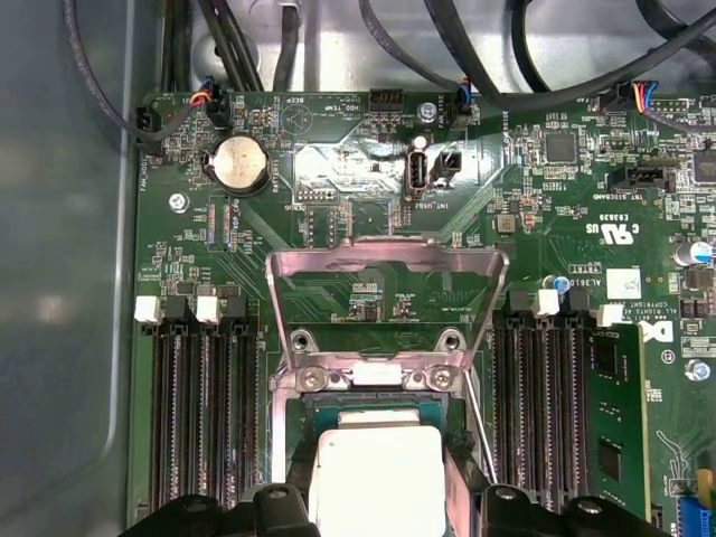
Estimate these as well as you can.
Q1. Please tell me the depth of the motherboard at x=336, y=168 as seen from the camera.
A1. Approximately 0.171 m.

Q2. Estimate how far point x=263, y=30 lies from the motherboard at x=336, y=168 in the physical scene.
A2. Approximately 0.077 m.

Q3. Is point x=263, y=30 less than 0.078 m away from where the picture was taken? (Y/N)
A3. N.

